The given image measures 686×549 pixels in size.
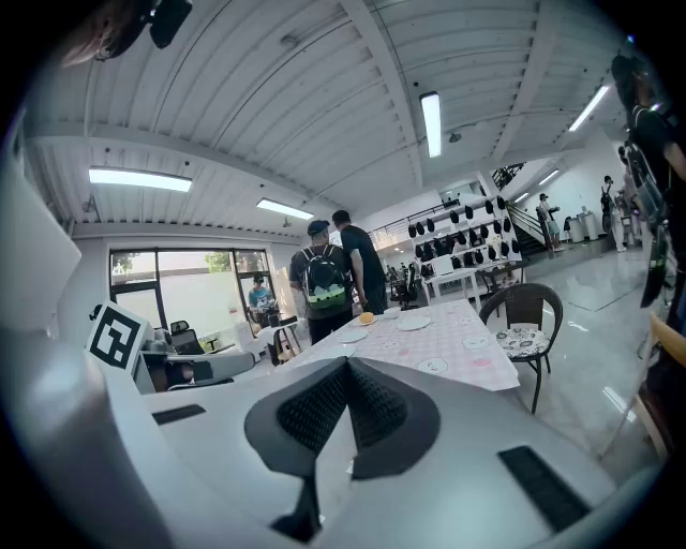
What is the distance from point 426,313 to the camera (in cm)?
82.7

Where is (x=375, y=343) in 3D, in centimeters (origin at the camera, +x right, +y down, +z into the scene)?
(12.1, 27.4, 65.3)

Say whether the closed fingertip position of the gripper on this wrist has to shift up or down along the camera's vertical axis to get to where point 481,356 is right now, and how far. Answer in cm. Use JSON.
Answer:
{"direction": "down", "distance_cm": 14.3}

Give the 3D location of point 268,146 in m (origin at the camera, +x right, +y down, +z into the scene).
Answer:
(-1.018, -1.722, 1.639)

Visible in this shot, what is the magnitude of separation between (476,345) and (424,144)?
320.6 centimetres

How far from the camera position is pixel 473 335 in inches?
16.93

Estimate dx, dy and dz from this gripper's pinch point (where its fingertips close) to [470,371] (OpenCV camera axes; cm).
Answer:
(28.8, 15.9, 18.1)

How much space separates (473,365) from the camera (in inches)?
11.93

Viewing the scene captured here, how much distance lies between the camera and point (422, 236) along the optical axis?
121.42 inches

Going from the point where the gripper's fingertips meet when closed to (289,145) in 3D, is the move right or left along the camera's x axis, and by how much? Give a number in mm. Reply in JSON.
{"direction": "left", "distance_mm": 755}

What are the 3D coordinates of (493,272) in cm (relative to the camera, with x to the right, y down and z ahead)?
(203.0, -8.2, 179.4)

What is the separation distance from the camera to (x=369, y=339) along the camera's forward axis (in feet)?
2.37

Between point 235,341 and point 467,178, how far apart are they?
20.890 feet

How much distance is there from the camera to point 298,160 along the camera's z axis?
6.768 ft

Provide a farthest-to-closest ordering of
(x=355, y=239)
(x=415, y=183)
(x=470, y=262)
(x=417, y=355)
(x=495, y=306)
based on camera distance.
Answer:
(x=415, y=183) → (x=470, y=262) → (x=355, y=239) → (x=495, y=306) → (x=417, y=355)

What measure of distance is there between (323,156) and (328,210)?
1.60 meters

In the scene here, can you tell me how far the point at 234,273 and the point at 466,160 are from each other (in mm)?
5981

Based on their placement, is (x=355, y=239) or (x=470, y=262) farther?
(x=470, y=262)

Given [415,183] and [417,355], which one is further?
[415,183]

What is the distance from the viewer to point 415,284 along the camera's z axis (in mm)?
3552

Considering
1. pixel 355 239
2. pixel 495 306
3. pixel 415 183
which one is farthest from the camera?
pixel 415 183

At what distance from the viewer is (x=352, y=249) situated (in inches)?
58.92

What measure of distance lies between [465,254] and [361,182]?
2.54m

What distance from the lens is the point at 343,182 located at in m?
2.95

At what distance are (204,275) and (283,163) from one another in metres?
2.79

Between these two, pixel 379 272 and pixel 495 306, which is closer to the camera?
pixel 495 306

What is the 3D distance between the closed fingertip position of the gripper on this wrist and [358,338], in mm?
709
